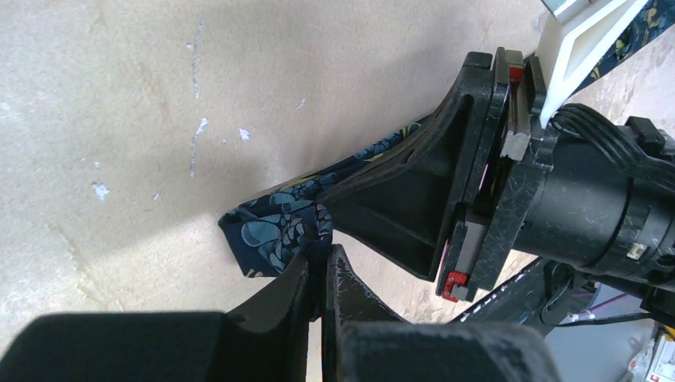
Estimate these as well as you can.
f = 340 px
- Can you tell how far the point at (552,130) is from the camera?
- ~107 millimeters.
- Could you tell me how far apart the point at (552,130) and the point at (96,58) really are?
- ~177 millimeters.
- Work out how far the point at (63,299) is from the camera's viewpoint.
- ~159 millimeters.
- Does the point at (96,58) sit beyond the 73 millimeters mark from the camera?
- Yes.
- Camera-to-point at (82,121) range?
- ~145 millimeters.
